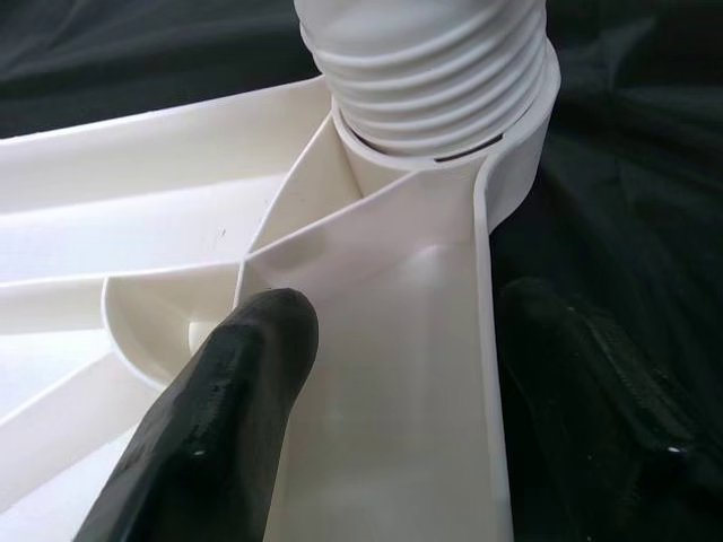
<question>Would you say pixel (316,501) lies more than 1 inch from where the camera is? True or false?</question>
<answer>true</answer>
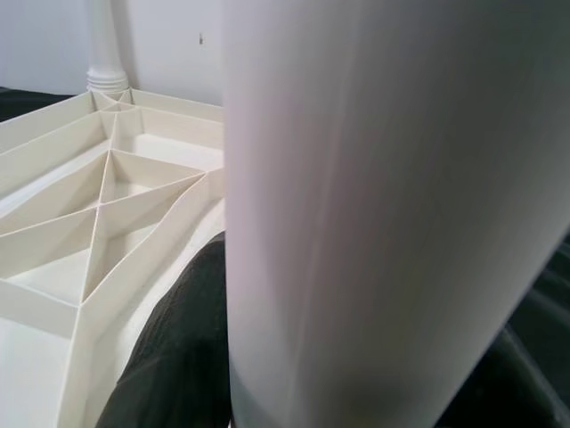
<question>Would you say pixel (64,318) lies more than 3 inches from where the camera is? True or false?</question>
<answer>true</answer>
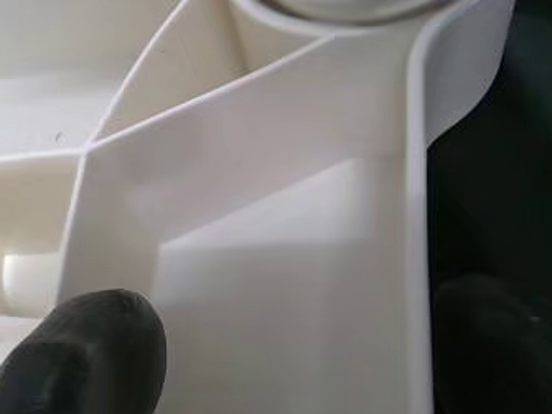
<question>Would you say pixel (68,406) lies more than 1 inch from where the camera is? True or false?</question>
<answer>true</answer>
